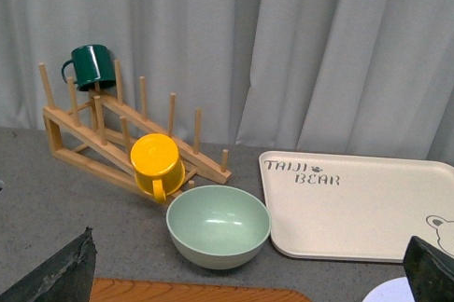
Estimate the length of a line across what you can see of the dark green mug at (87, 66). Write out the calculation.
Physical size ≈ 7.8 cm
Opposite edges: (85, 46), (90, 89)
Size in pixels = √((90 - 85)² + (89 - 46)²) = 43 px
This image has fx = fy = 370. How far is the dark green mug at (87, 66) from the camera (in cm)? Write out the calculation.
Depth = focal length × physical size / size in pixels = 370 × 7.8 / 43 = 67.1 cm
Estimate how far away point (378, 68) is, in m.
0.663
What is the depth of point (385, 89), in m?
0.678
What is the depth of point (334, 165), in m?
0.721
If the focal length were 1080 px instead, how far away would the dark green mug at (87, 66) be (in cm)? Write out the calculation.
Depth = focal length × physical size / size in pixels = 1080 × 7.8 / 43 = 195.9 cm
